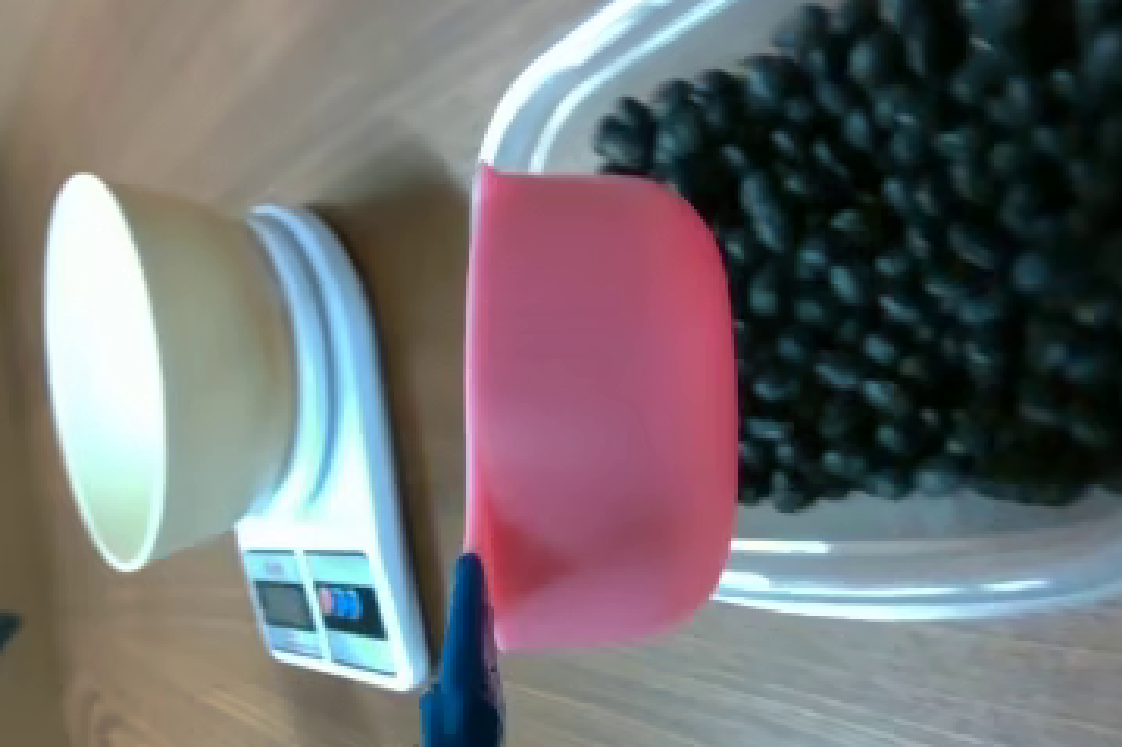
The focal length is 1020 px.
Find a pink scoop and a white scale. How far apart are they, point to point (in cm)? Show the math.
Pink scoop: at (601, 354), depth ≈ 12.8 cm
White scale: at (323, 545), depth ≈ 45.4 cm
Difference across the image ≈ 10.3 cm
Depth difference = 45.4 - 12.8 = 32.6 cm
Total distance = sqrt(difference across the image^2 + depth difference^2) = sqrt(10.3^2 + 32.6^2) = 34.2 cm
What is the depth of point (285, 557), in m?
0.494
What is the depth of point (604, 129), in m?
0.226
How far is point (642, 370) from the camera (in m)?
0.128
